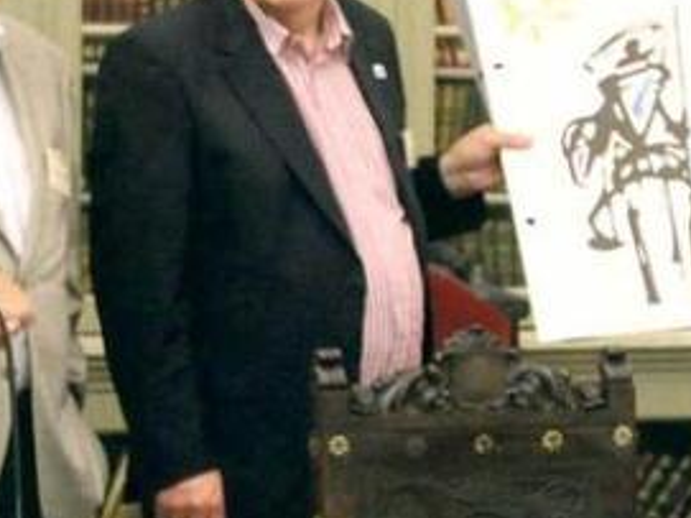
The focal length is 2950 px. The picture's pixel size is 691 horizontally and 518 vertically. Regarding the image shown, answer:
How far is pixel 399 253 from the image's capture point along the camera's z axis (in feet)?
13.8

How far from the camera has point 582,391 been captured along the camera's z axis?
387 centimetres

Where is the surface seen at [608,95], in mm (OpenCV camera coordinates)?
(391, -243, 4389)

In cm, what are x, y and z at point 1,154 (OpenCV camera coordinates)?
(-47, -14, 403)

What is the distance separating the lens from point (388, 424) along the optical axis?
374 centimetres

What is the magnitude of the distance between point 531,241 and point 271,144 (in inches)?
17.3

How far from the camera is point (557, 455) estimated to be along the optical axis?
384 centimetres

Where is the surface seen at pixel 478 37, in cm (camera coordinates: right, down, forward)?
(20, -33, 437)

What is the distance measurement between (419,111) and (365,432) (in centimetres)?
189

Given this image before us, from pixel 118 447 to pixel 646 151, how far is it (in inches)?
53.4

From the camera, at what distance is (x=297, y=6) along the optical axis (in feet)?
13.7

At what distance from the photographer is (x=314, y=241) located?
13.6 ft

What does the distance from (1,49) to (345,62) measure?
0.51 metres

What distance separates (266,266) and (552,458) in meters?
0.54

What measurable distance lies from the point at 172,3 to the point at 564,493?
1907mm

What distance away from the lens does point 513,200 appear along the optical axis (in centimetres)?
431

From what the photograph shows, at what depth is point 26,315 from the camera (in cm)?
339

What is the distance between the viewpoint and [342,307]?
4.14 meters
